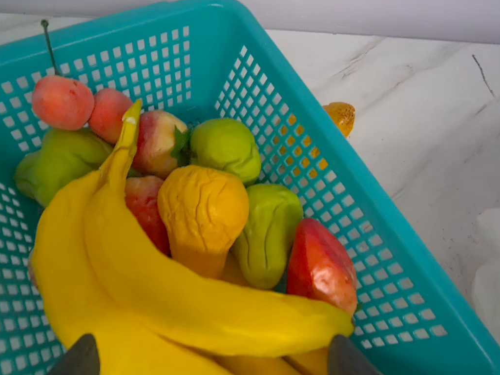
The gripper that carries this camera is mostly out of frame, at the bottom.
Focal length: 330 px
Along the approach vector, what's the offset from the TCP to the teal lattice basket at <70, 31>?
8.1 in
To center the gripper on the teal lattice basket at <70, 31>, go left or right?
Left
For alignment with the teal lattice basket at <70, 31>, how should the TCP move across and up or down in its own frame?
Left 4.2 in, up 2.5 in
